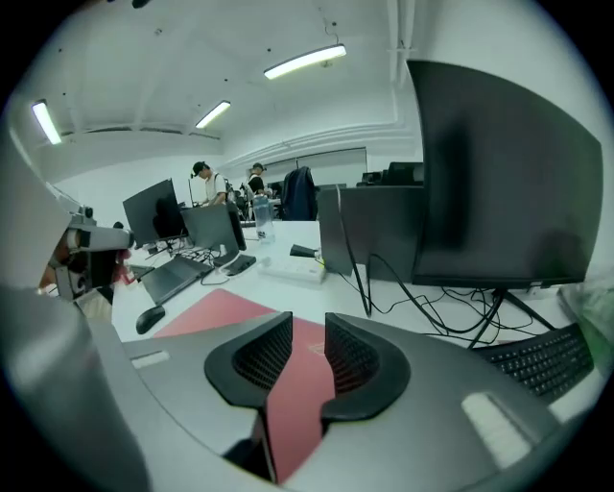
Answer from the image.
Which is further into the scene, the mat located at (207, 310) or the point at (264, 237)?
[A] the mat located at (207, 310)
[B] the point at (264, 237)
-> [B]
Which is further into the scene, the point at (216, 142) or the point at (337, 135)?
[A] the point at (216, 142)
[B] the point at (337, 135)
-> [A]
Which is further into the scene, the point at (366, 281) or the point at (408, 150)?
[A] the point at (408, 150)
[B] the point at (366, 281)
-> [A]
